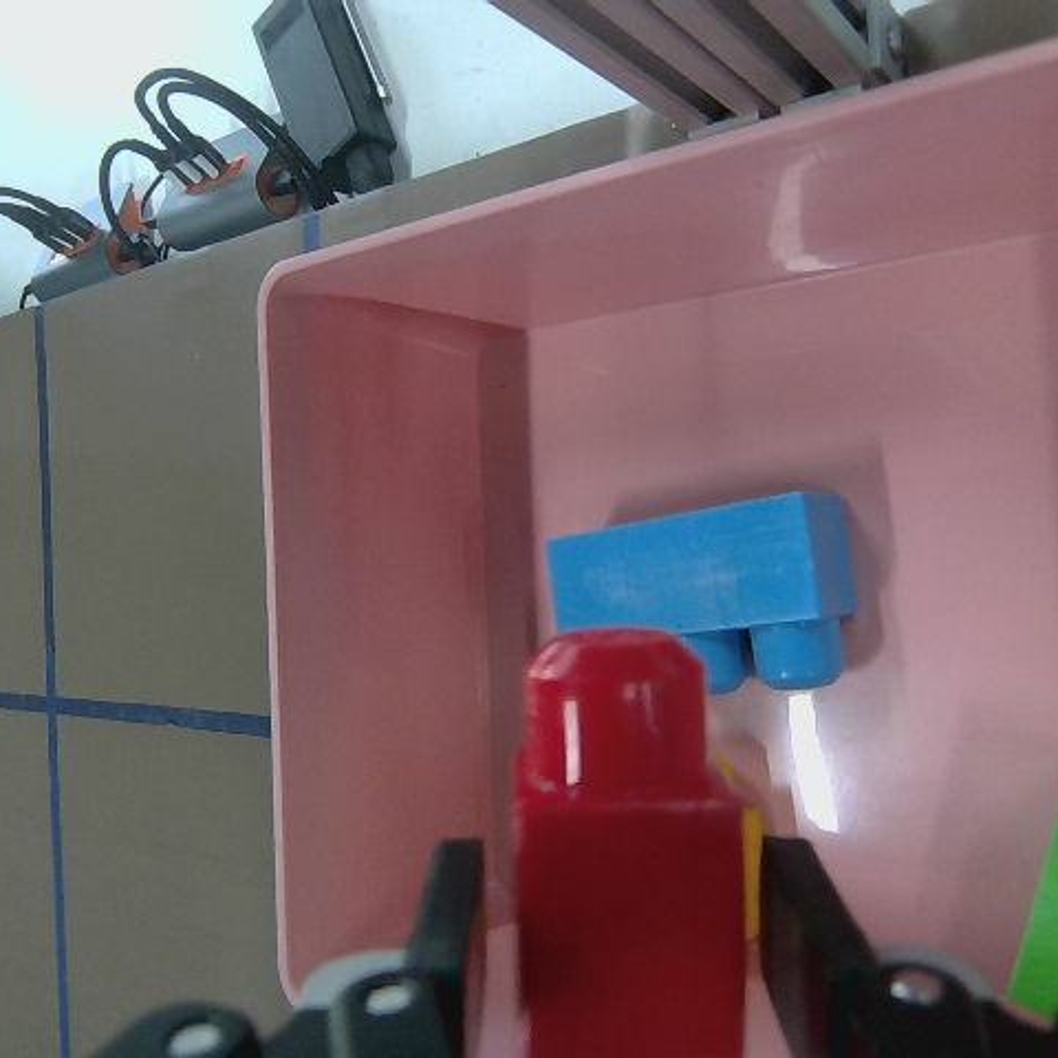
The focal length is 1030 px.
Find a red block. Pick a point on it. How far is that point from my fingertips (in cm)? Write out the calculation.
Where the fingertips would meet: pixel (619, 898), depth ~ 16.0 cm
Red block: pixel (620, 814), depth ~ 13.8 cm
Ahead = object depth - fingertip depth = 13.8 - 16.0 = -2.2 cm
Right of the fingertips ~ -0.2 cm
Down from the fingertips ~ -1.9 cm
Straight-line distance = sqrt(ahead**2 + right**2 + down**2) = sqrt((-2.2)**2 + (-0.2)**2 + (-1.9)**2) = 2.9 cm
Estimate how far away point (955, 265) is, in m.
0.31
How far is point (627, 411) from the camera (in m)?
0.37
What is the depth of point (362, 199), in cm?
45.5
